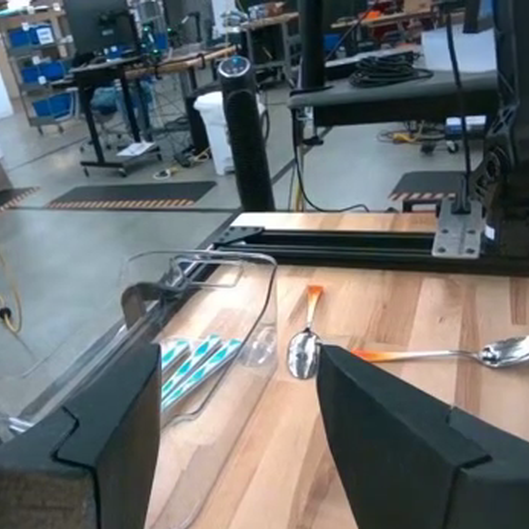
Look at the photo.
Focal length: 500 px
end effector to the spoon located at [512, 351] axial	28.8cm
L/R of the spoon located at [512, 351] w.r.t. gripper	right
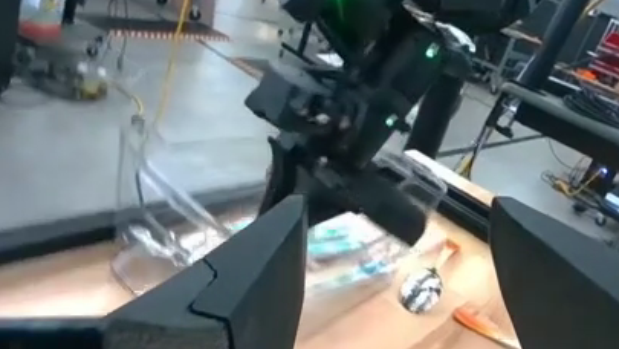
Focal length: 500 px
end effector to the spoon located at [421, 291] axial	29.7cm
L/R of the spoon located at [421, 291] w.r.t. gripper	right
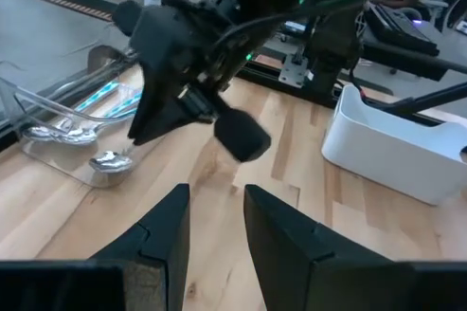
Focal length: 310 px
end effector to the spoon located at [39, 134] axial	27.0cm
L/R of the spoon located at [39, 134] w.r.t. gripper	left
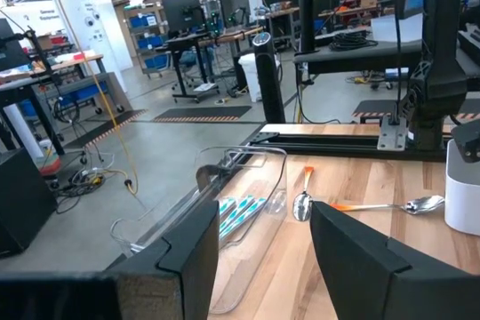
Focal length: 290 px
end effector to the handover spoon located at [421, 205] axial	28.7cm
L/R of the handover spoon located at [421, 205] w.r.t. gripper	right
